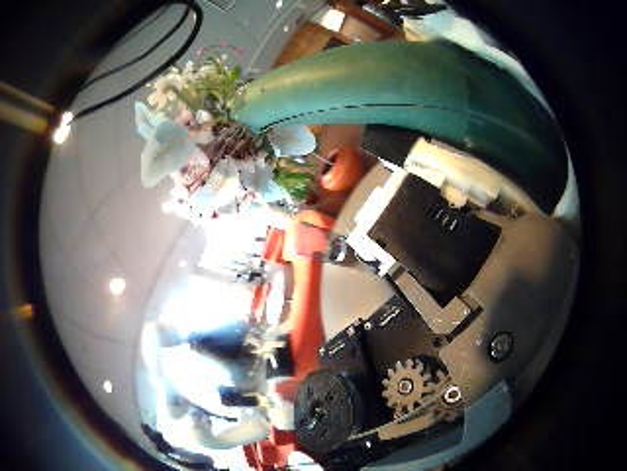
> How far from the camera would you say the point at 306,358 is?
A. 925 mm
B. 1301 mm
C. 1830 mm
A. 925 mm
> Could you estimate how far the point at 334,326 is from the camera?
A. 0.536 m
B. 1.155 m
A. 0.536 m
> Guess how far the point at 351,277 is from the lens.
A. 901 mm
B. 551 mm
B. 551 mm
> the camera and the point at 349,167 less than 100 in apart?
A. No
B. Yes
B. Yes
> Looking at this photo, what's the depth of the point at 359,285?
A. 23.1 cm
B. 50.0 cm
B. 50.0 cm
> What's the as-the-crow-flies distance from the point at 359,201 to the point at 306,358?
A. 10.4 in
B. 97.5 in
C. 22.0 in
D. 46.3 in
D. 46.3 in
